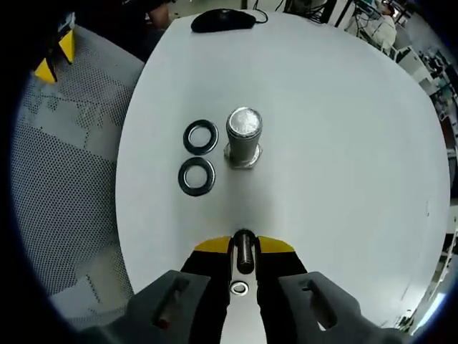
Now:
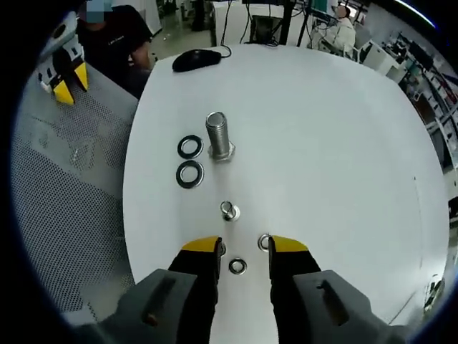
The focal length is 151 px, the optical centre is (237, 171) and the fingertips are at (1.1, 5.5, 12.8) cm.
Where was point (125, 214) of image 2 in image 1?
[117, 210]
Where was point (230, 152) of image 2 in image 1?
[254, 158]
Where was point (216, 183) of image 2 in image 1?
[229, 193]
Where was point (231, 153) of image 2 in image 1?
[256, 159]
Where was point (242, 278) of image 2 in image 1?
[244, 297]
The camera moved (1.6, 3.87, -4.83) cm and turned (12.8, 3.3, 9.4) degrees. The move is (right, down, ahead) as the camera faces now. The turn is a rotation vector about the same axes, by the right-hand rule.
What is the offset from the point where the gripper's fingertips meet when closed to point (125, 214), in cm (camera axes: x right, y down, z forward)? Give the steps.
In image 1: (117, 210)
Lens distortion: too large to triangulate
Depth ≈ 16.0 cm
Right of the camera ≈ -15.5 cm
Down from the camera ≈ 5.9 cm
From the fingertips = (right, down, depth) - fingertips = (-15.5, 5.9, 16.0) - (1.1, 5.5, 12.8) = (-16.6, 0.4, 3.2) cm
Would closing now pinch that exact spot? no
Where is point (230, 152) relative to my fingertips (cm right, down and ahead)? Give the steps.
In image 1: (254, 158)
Lens distortion: small
Without the rotation = (254, 158) rotated by (-12.8, -3.3, -9.4) degrees = (246, 190)
Disparity in y = 190 - 152 = 38 px
Pixels from centre = 190 - 171 = 19 px
Depth = (focal length * move down - pixels from centre * move ahead) / disparity = (151 * 3.87 - 19 * (-4.83)) / 38 = (584.37 - (-91.77)) / 38 = 676.14 / 38 = 17.8 cm
Right of the camera = (x - centre x) * depth / focal length = (230 - 237) * 17.8 / 151 = -0.8 cm
Down from the camera = (y - centre y) * depth / focal length = (152 - 171) * 17.8 / 151 = -2.2 cm
From the fingertips = (right, down, depth) - fingertips = (-0.8, -2.2, 17.8) - (1.1, 5.5, 12.8) = (-1.9, -7.7, 5.0) cm
Would closing now pinch that exact spot? no
